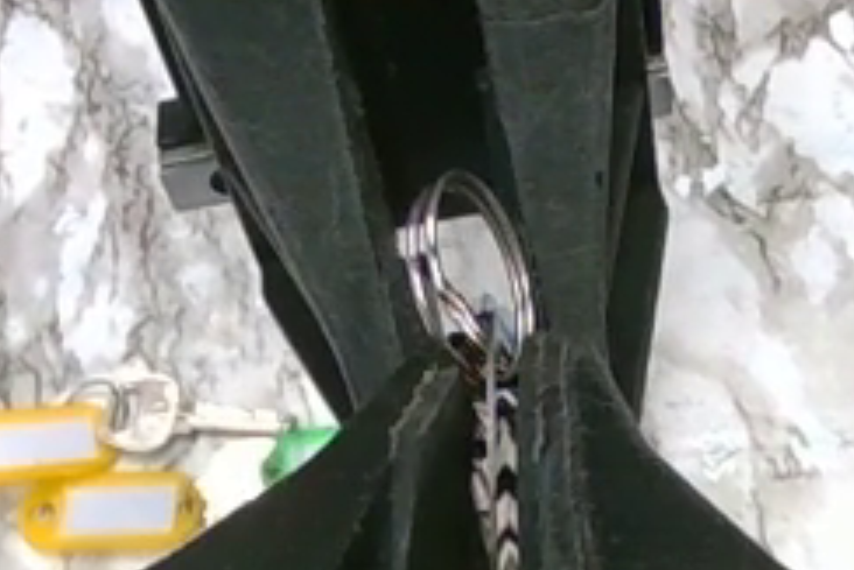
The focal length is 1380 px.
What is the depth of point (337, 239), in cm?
15.5
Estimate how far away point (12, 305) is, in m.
0.400
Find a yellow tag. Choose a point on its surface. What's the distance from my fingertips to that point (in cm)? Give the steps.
Where the fingertips would meet: pixel (495, 367), depth ≈ 14.9 cm
Yellow tag: pixel (134, 508), depth ≈ 36.4 cm
Ahead = object depth − fingertip depth = 36.4 − 14.9 = 21.5 cm
Right of the fingertips ≈ -10.7 cm
Down from the fingertips ≈ 6.4 cm
Straight-line distance = √(ahead² + right² + down²) = √(21.5² + (-10.7)² + 6.4²) = 24.9 cm
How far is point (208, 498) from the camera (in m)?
0.372
